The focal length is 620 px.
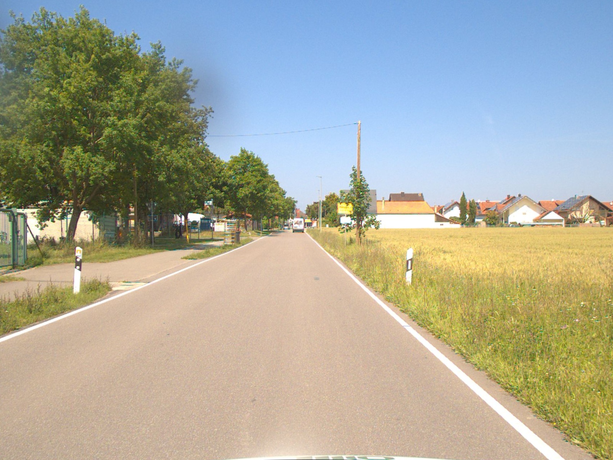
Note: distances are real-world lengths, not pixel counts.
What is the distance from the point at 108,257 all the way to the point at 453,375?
23.4m

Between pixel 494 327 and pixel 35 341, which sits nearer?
pixel 494 327

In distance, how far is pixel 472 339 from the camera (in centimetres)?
768

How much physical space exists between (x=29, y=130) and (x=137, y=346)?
2781 centimetres

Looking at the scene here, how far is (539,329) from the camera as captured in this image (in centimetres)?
738

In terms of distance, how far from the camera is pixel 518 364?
253 inches

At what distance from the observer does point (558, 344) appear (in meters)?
7.18

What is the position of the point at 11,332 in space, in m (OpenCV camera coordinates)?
(-4.29, 1.42, 9.05)

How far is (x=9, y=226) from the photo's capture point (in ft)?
67.2

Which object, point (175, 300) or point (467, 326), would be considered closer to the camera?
point (467, 326)

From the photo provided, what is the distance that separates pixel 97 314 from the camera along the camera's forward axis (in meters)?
10.8

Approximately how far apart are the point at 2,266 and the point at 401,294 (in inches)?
546

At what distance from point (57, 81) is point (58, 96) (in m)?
1.58

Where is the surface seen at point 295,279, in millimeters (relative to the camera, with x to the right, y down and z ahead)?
(-320, 1370, 17896)

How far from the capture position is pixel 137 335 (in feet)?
28.6

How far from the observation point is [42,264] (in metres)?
22.4

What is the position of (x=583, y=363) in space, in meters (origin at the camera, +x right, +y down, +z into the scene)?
(2.76, 1.26, 6.13)

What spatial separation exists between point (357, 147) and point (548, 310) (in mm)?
29484

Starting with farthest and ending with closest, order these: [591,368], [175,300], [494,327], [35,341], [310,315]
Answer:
1. [175,300]
2. [310,315]
3. [35,341]
4. [494,327]
5. [591,368]

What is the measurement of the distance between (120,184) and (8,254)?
2153 cm

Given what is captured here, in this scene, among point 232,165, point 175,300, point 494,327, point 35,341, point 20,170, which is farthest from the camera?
point 232,165

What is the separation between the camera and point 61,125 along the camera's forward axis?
107 ft
